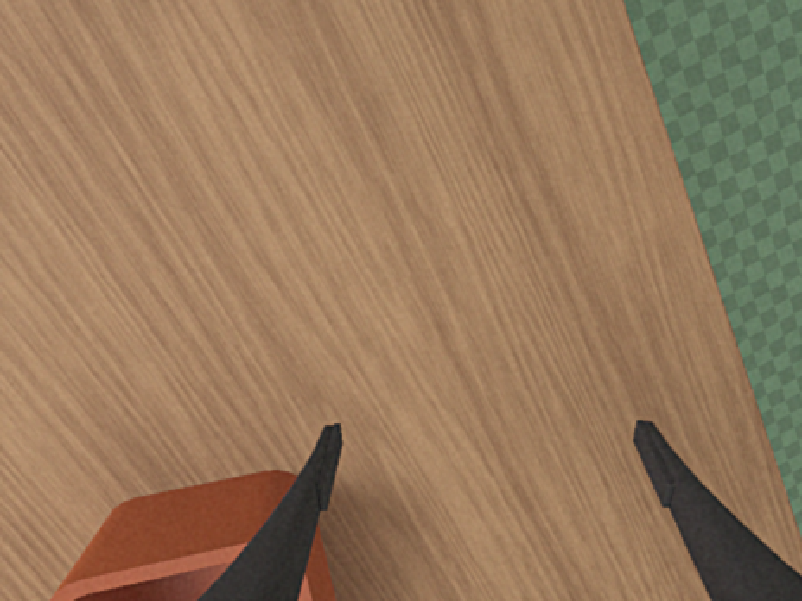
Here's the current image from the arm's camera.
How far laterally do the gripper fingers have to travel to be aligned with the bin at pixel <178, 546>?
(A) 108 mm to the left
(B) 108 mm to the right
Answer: A
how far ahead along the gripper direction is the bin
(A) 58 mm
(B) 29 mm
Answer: B
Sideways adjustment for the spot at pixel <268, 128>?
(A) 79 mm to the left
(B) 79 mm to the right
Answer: A
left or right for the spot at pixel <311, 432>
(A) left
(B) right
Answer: A
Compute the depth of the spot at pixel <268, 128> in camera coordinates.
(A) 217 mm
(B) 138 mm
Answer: A
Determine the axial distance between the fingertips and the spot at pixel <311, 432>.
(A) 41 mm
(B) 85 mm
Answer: B
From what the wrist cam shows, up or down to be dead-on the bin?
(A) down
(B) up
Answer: A
